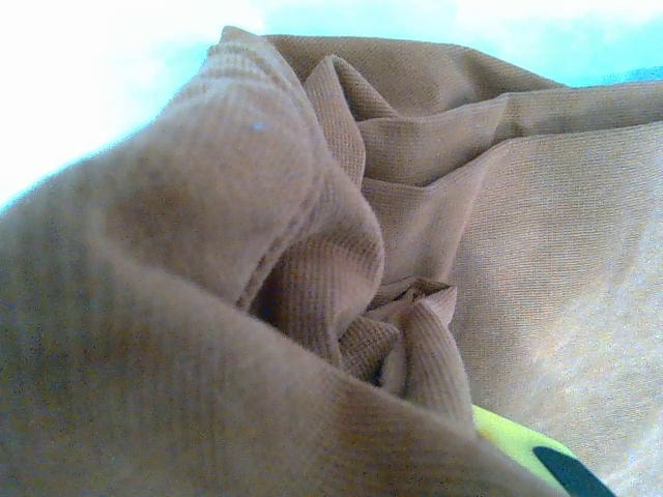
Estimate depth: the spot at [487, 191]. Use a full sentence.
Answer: From the viewpoint of this photo, the spot at [487, 191] is 155 mm away.
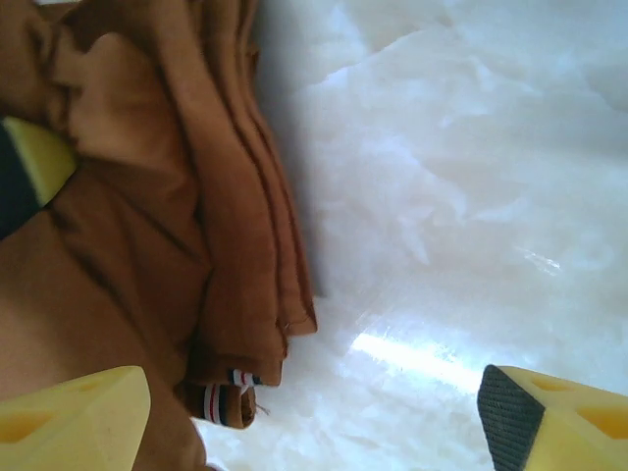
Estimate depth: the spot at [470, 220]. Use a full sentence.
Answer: From the viewpoint of this photo, the spot at [470, 220] is 157 mm away.
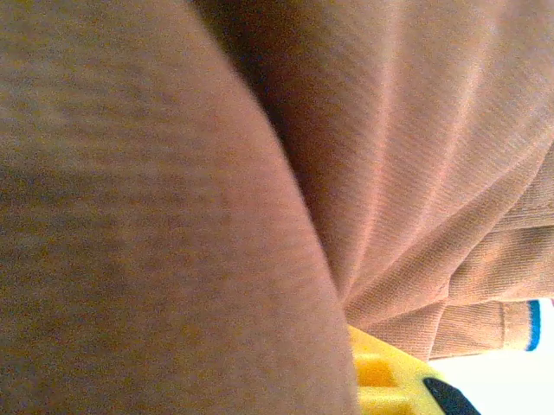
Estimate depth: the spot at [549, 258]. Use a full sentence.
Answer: From the viewpoint of this photo, the spot at [549, 258] is 134 mm away.
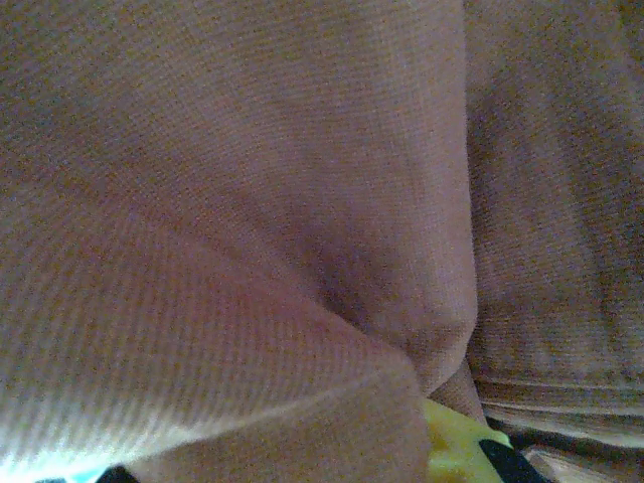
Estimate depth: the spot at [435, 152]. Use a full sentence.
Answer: From the viewpoint of this photo, the spot at [435, 152] is 79 mm away.
